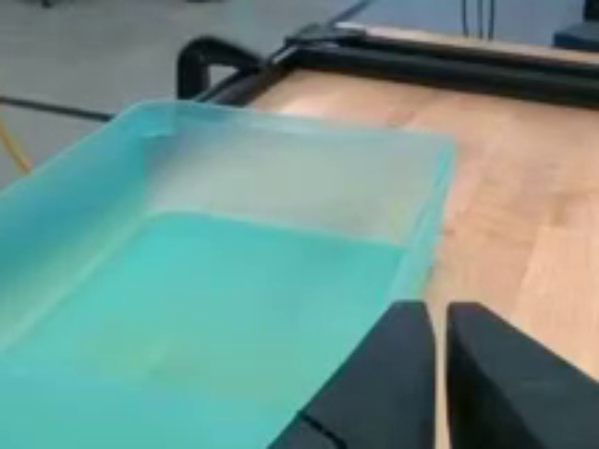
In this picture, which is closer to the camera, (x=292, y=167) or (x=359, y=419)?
(x=359, y=419)

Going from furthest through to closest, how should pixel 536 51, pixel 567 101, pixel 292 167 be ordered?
pixel 536 51, pixel 567 101, pixel 292 167

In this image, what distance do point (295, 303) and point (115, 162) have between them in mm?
129

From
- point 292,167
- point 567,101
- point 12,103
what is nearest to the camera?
point 292,167

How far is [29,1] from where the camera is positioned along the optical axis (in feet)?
15.138

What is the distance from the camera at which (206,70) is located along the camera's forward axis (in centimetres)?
76.9

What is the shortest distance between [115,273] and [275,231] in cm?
9.4

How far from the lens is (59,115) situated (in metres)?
3.170

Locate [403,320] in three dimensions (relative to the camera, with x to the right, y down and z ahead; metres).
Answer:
(0.012, 0.011, 0.102)

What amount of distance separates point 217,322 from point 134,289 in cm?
5.2

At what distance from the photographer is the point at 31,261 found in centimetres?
43.3

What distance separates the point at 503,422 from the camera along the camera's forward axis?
8.0 centimetres

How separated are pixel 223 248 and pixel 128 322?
84mm

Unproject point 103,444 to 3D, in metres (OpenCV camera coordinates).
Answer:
(-0.063, 0.071, 0.299)

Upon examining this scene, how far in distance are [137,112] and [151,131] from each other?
14mm

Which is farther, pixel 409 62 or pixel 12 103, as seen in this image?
pixel 12 103

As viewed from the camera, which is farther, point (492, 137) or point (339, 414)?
point (492, 137)

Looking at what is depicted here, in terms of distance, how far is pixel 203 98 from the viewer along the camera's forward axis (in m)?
0.691

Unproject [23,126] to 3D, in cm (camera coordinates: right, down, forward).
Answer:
(-92.2, -33.4, 305.7)

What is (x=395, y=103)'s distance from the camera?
0.720m

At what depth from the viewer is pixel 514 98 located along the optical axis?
744 millimetres

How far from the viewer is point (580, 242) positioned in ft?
1.681

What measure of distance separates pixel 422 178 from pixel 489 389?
391 millimetres
